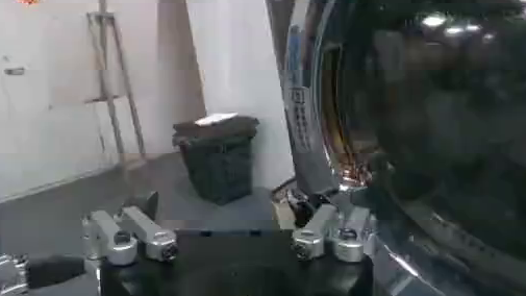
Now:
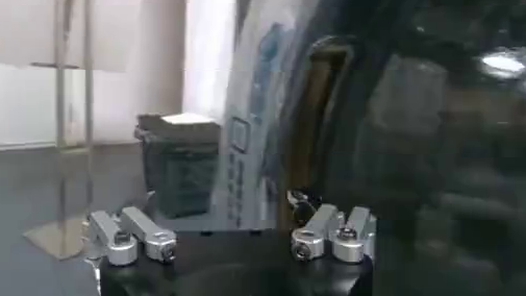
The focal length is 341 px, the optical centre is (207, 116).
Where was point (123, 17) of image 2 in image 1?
[145, 45]
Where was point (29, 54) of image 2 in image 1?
[82, 94]
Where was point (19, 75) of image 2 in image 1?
[52, 117]
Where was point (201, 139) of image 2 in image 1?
[232, 132]
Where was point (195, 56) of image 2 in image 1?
[208, 63]
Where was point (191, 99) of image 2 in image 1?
[211, 100]
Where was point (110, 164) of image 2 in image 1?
[152, 175]
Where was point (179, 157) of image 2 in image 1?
[218, 151]
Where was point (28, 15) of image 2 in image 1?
[76, 63]
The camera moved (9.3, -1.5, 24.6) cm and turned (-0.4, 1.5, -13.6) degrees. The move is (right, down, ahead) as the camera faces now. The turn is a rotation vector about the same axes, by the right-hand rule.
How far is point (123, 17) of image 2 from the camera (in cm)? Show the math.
Same point in image 1: (145, 45)
Lens distortion: small
Corrected for the turn = (145, 45) rotated by (0.4, -1.5, 13.6) degrees = (155, 28)
Parallax in x = 155 - 123 = 32 px
Pixels from centre = 155 - 207 = -52 px
Depth = (focal length · move right - pixels from centre · move ahead) / parallax = (341 · 9.3 - (-52) · 24.6) / 32 = (3171.3 - (-1279.2)) / 32 = 4450.5 / 32 = 139.1 cm
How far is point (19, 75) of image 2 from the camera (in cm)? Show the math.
Same point in image 1: (52, 117)
Lens distortion: small
Corrected for the turn = (52, 117) rotated by (0.4, -1.5, 13.6) degrees = (46, 77)
Parallax in x = 46 - 19 = 27 px
Pixels from centre = 46 - 207 = -161 px
Depth = (focal length · move right - pixels from centre · move ahead) / parallax = (341 · 9.3 - (-161) · 24.6) / 27 = (3171.3 - (-3960.6)) / 27 = 7131.9 / 27 = 264.1 cm
